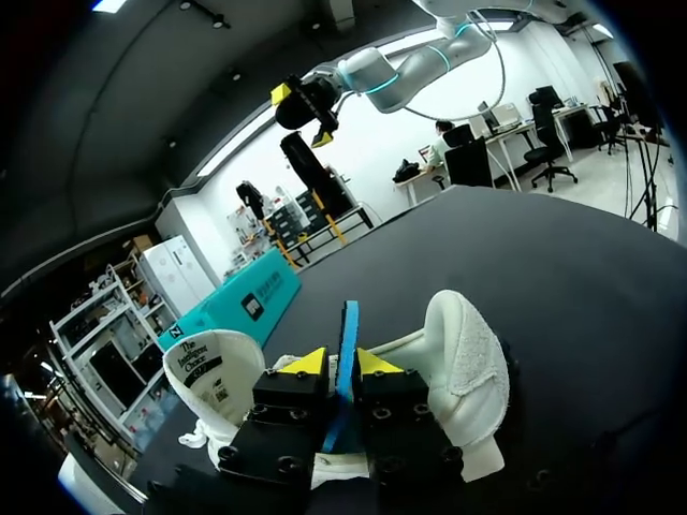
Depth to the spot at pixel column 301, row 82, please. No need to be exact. I'd estimate 29 centimeters.
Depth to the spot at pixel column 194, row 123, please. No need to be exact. I'd estimate 245 centimeters.
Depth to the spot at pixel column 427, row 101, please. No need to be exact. I'd estimate 239 centimeters.
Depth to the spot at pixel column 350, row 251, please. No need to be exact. I'd estimate 79 centimeters.
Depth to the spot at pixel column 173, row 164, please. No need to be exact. I'd estimate 273 centimeters.
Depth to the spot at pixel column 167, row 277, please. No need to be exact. I'd estimate 234 centimeters.
